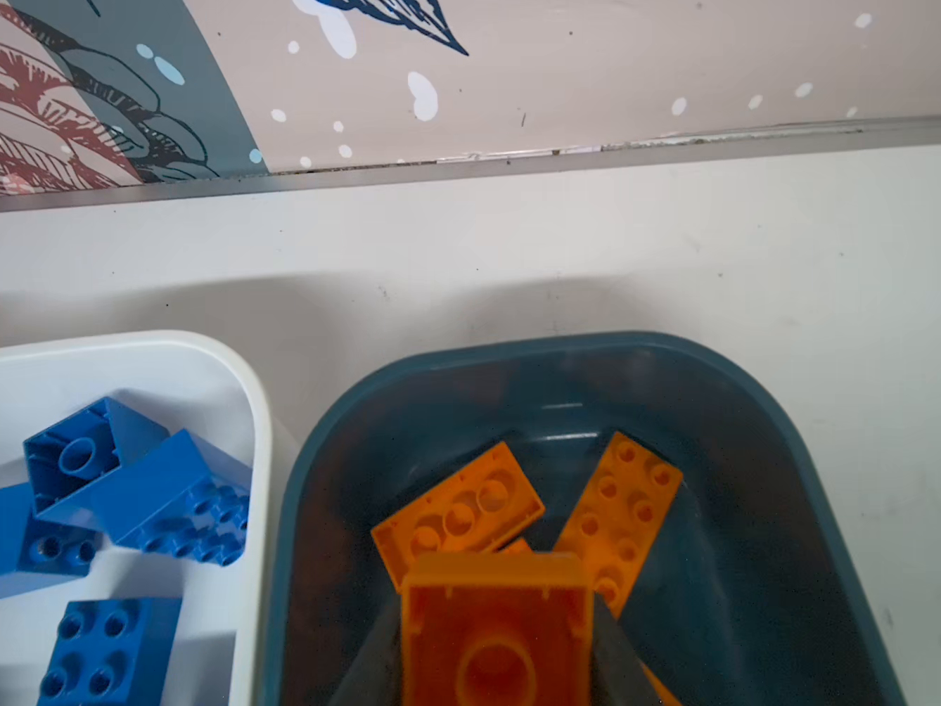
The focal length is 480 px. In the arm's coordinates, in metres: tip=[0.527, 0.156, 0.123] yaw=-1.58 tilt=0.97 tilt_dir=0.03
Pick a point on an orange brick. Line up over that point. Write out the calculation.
Orange brick: pixel (495, 589)
Spot straight below the gripper: (490, 616)
Offset right in the image: about 0.002 m
Offset up in the image: about 0.003 m
Image right, in the arm's axes = (cos(yaw), sin(yaw)) = (cos(-1.58), sin(-1.58)) = (-0.009, -1.000)
Image up, in the arm's axes = (-sin(yaw), cos(yaw)) = (1.000, -0.009)
Move = offset right * image right + offset up * image up = 0.002 * (-0.009, -1.000) + 0.003 * (1.000, -0.009) = (0.003, -0.002) m
New position = tip + move = (0.527, 0.156) + (0.003, -0.002) = (0.530, 0.154) m
Distance to move = sqrt(0.003^2 + (-0.002)^2) = 0.004 m
Lined up before the move (within 0.02 m)? 0.004 < 0.02, so yes
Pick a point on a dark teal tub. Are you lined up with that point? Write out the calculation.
Dark teal tub: pixel (773, 427)
Spot straight below the gripper: (490, 616)
Offset right in the image: about 0.088 m
Offset up in the image: about 0.049 m
Image right, in the arm's axes = (cos(yaw), sin(yaw)) = (cos(-1.58), sin(-1.58)) = (-0.009, -1.000)
Image up, in the arm's axes = (-sin(yaw), cos(yaw)) = (1.000, -0.009)
Move = offset right * image right + offset up * image up = 0.088 * (-0.009, -1.000) + 0.049 * (1.000, -0.009) = (0.048, -0.088) m
New position = tip + move = (0.527, 0.156) + (0.048, -0.088) = (0.575, 0.068) m
Distance to move = sqrt(0.048^2 + (-0.088)^2) = 0.100 m
Lined up (within 0.02 m)? 0.100 >= 0.02, so no
